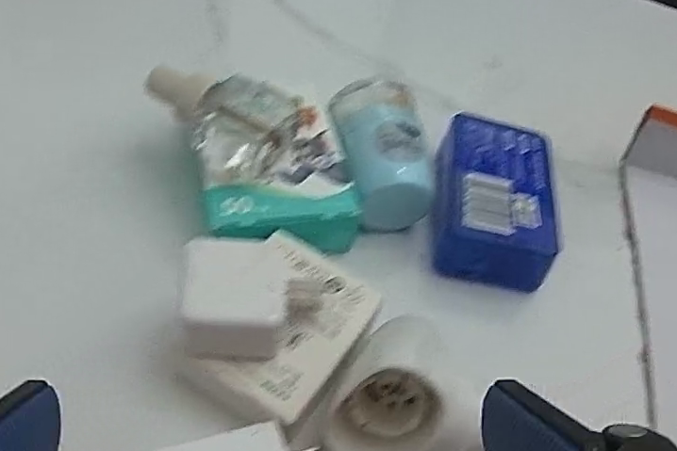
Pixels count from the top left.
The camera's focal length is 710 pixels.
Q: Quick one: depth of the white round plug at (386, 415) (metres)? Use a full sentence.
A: The depth of the white round plug at (386, 415) is 0.263 m.
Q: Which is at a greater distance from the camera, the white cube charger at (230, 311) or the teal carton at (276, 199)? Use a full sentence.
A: Of the two, the white cube charger at (230, 311) and the teal carton at (276, 199), the farther is the teal carton.
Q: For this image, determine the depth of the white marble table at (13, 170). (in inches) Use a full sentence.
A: The white marble table at (13, 170) has a depth from the camera of 14.2 in.
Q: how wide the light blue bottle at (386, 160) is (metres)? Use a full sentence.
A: A gripper closing on the light blue bottle at (386, 160) needs an opening of about 0.044 m.
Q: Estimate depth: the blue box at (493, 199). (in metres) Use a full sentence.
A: From the viewpoint of this photo, the blue box at (493, 199) is 0.335 m away.
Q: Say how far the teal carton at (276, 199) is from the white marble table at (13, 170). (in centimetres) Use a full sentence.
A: The distance from the teal carton at (276, 199) to the white marble table at (13, 170) is 14.7 cm.
